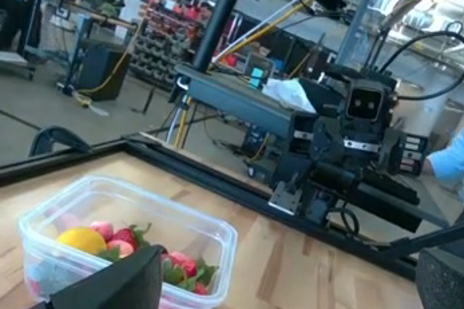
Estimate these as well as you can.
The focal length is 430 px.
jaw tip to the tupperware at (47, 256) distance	27 centimetres
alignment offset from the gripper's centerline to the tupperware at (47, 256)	left 16 centimetres and down 10 centimetres
